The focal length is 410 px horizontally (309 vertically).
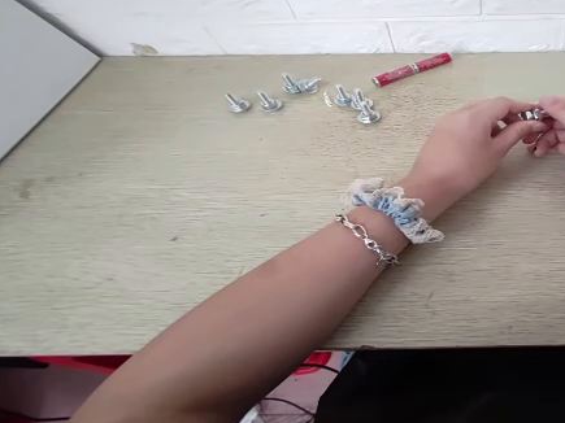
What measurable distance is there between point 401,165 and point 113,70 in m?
0.399

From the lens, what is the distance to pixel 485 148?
0.264 metres

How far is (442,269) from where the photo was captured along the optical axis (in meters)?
0.289

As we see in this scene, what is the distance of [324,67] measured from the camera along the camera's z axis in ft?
1.604

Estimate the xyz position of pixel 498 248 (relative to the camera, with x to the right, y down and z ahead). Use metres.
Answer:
(0.146, 0.041, 0.278)

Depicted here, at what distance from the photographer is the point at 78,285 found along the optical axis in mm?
410

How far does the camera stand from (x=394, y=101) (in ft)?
1.356

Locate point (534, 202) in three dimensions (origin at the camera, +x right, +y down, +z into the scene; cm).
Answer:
(18.6, -0.3, 28.6)

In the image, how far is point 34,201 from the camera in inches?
19.36

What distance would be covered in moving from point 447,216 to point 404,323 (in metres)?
0.105

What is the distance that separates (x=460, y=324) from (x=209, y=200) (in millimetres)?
250

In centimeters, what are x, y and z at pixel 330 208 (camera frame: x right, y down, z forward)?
(3.6, -0.2, 36.2)

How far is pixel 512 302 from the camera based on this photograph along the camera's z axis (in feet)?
0.836

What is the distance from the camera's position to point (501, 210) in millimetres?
294

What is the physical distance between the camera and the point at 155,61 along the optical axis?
1.938 ft
